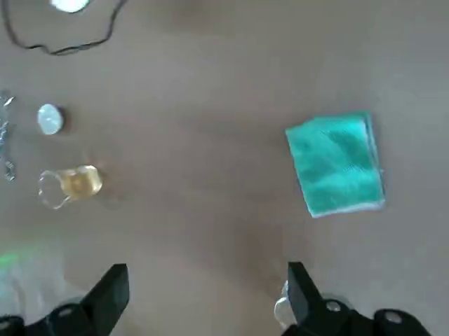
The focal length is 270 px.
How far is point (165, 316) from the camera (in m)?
0.610
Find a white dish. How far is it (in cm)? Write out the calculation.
Location: (50, 120)
Edges: (42, 105), (56, 131)
Span in the image = √((56 − 42)² + (131 − 105)²) = 30 px
Actual span ≈ 6.5 cm
Depth = focal length × actual span / span in the image = 270 × 6.5 / 30 = 58.5 cm
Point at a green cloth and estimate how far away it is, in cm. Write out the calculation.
Location: (332, 148)
Edges: (327, 116), (343, 211)
Span in the image = √((343 − 327)² + (211 − 116)²) = 96 px
Actual span ≈ 14.6 cm
Depth = focal length × actual span / span in the image = 270 × 14.6 / 96 = 41.1 cm
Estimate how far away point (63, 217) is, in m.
0.691
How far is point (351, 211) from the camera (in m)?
0.414
